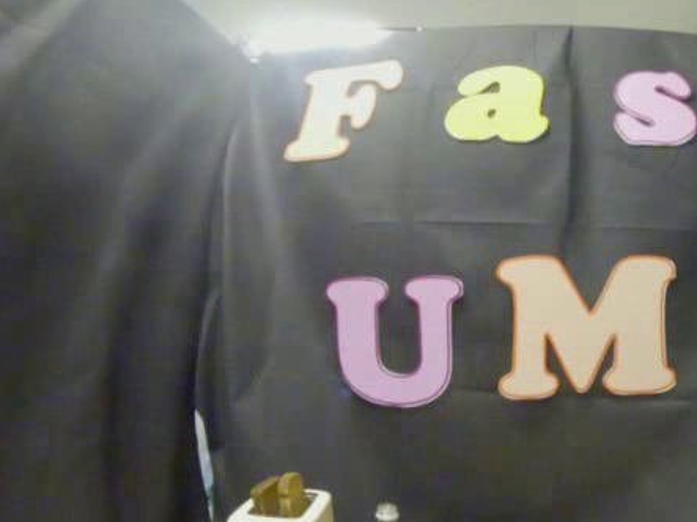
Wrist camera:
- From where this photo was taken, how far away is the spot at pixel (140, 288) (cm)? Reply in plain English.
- Along the camera's viewing axis, the spot at pixel (140, 288) is 113.5 cm out.
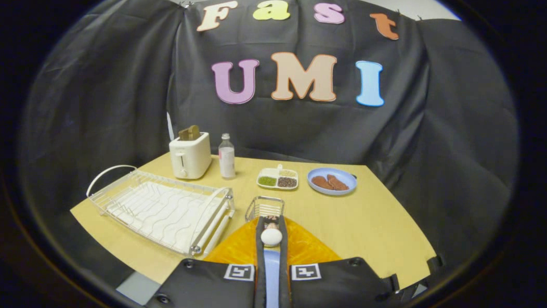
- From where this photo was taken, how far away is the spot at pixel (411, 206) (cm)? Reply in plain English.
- Along the camera's viewing axis, the spot at pixel (411, 206) is 75.3 cm out.
